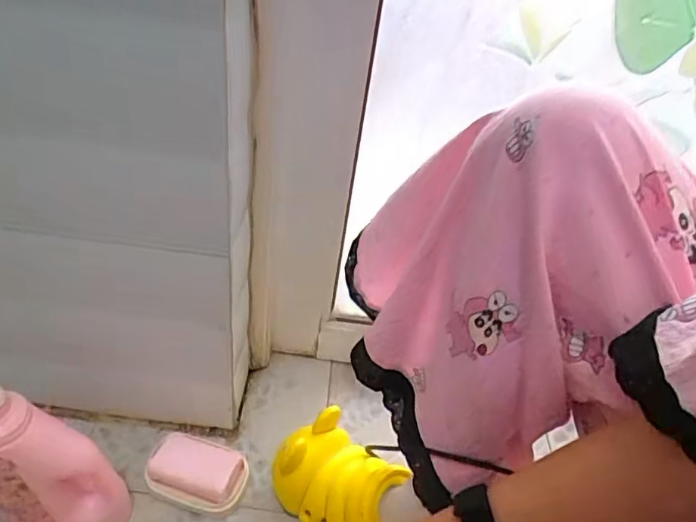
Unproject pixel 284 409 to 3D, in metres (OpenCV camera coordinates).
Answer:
(-0.088, 0.205, 0.721)

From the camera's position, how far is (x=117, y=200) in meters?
0.463

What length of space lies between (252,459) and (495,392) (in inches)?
14.22

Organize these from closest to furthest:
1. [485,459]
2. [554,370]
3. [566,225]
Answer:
1. [566,225]
2. [554,370]
3. [485,459]

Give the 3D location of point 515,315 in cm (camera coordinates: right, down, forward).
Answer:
(12.1, 4.0, 40.4)

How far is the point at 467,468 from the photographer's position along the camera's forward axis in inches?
18.49

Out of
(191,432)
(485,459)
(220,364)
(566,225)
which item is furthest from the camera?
(191,432)

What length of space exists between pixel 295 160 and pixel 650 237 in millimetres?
354

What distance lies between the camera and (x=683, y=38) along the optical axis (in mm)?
499

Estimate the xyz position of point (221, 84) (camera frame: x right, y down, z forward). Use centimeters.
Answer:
(-11.2, -15.4, 47.1)

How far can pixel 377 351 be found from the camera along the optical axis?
19.45 inches

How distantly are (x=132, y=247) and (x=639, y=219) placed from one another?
0.407 meters

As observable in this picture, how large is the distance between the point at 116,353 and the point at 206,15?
40.1 centimetres

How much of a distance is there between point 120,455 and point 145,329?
184 mm

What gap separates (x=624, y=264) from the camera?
0.357 m

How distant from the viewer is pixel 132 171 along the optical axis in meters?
0.449

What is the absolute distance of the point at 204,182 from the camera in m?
0.464

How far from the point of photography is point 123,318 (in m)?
0.568

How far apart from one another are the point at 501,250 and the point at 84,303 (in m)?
0.426

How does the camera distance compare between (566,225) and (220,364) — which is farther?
(220,364)

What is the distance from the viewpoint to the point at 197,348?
593 mm

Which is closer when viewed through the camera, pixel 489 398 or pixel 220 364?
pixel 489 398

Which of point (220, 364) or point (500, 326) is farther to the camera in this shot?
point (220, 364)
